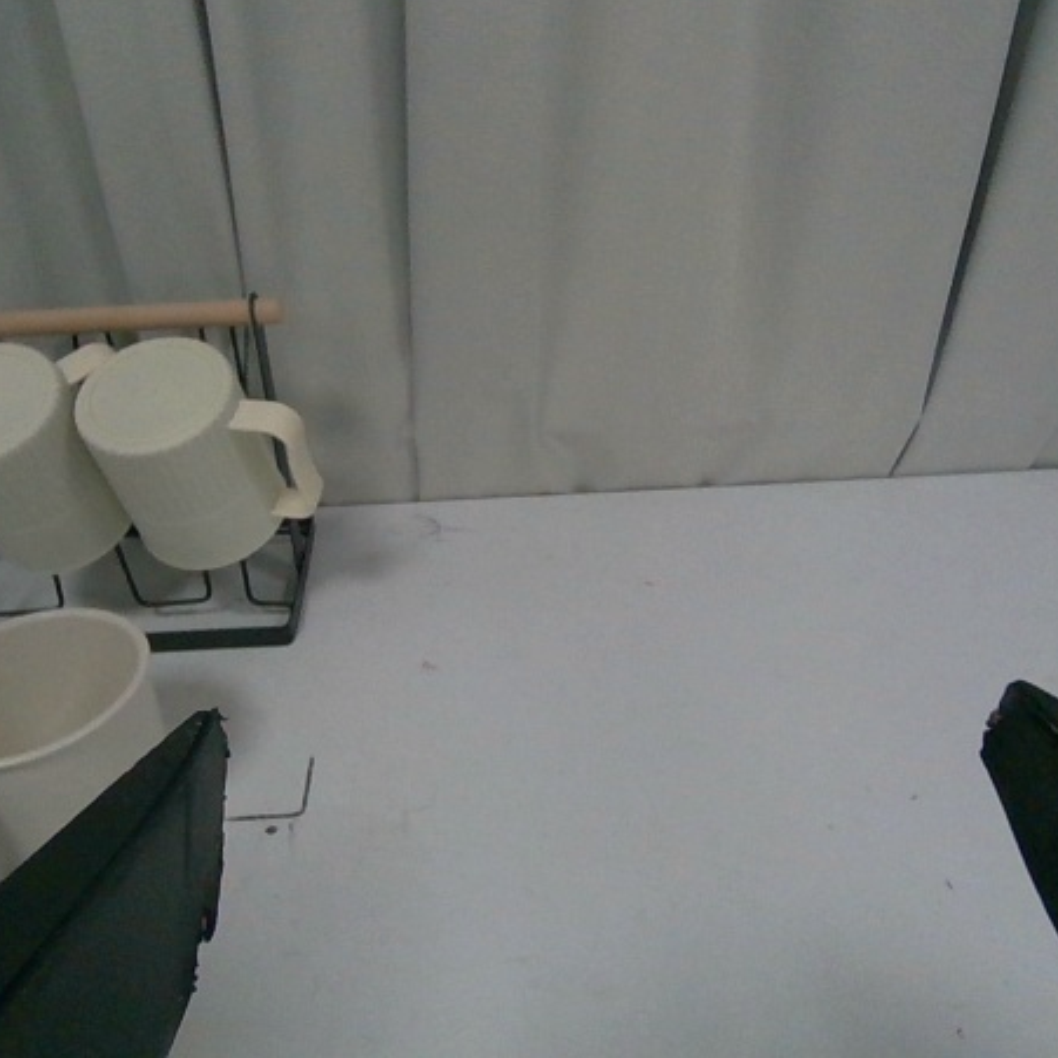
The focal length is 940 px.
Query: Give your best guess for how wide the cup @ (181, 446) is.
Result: 85mm
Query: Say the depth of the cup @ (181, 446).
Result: 419mm
